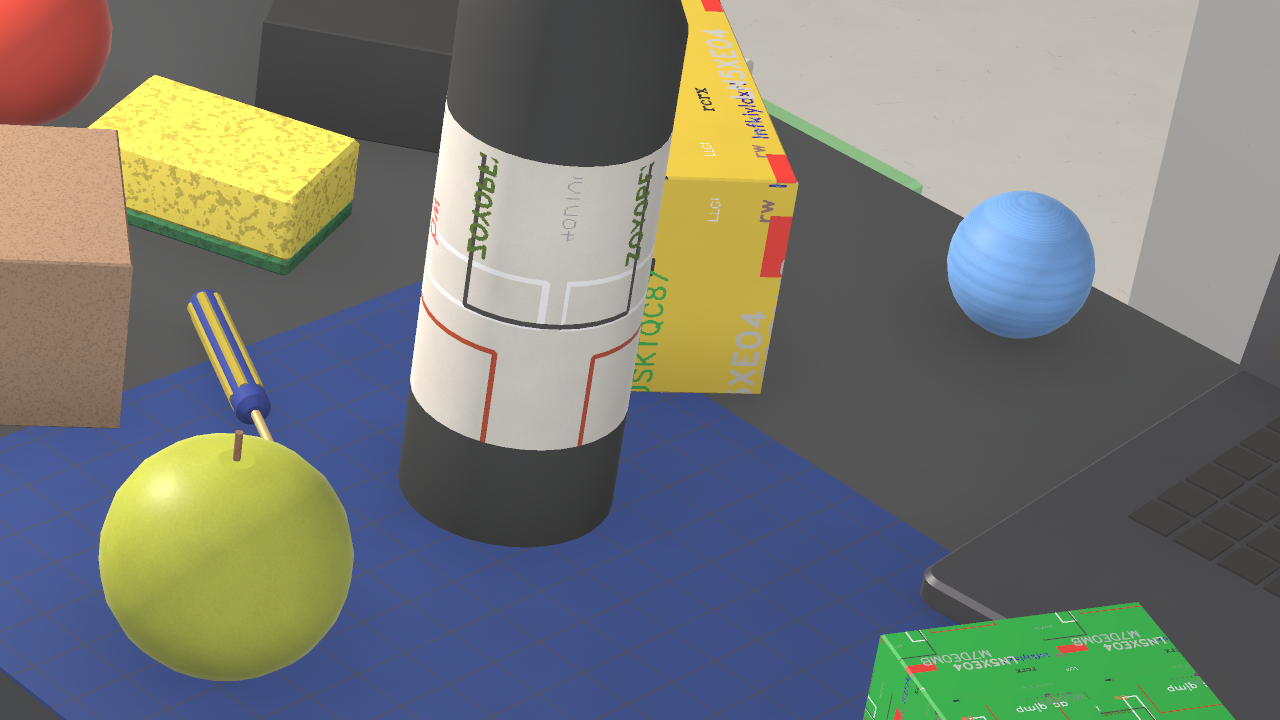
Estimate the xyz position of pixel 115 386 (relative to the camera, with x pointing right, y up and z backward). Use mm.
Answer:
(-183, -9, -1393)

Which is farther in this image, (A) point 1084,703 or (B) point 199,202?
(B) point 199,202

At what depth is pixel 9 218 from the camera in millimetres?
1383

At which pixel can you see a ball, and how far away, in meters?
(1021,264), 1.512 meters

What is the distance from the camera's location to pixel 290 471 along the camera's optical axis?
49.75 inches

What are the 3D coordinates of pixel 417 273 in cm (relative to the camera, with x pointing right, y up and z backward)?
(-8.5, 3.3, -152.7)

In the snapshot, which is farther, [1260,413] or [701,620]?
[1260,413]

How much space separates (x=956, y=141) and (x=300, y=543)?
8.184ft

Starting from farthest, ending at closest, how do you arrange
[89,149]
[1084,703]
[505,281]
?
[89,149] > [505,281] > [1084,703]

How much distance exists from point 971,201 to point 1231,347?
62.2 centimetres

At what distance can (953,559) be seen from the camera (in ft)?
4.541

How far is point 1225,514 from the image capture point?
1.432m

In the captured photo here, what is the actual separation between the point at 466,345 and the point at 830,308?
24.7 centimetres

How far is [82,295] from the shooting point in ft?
4.499

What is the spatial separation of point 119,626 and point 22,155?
20.5 centimetres

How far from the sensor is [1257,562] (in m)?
1.408

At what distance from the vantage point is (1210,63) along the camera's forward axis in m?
2.944

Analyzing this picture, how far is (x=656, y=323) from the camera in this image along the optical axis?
4.781 feet
